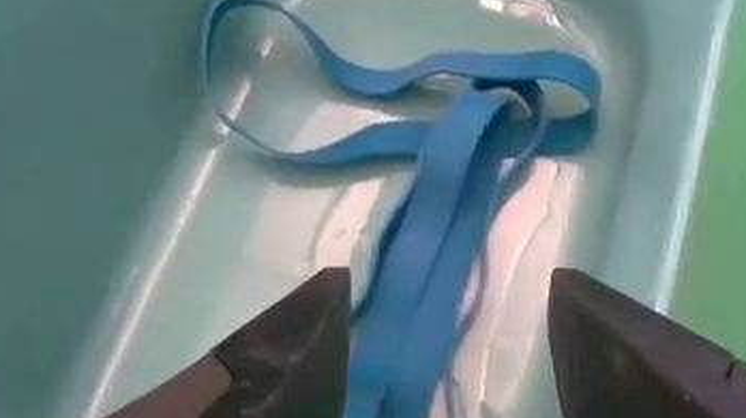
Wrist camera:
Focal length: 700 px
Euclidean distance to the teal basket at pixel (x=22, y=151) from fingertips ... 14.5 centimetres
